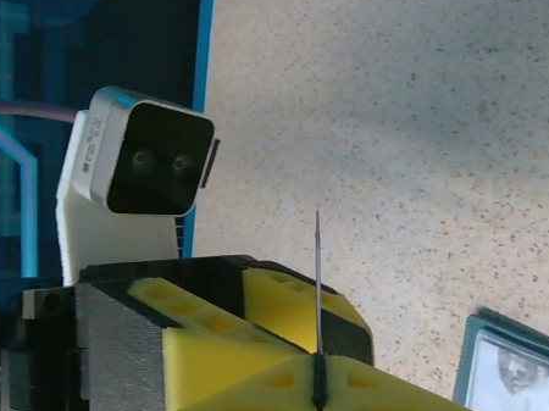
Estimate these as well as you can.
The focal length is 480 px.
Which one's further back, the surface at 112,282 or the surface at 290,71?
a. the surface at 112,282
b. the surface at 290,71
-> b.
Estimate how far from the lens the surface at 227,106 is.
a. 60.2cm
b. 90.5cm
-> a.
what depth is the surface at 260,92 at
a. 52.2cm
b. 88.9cm
-> a.
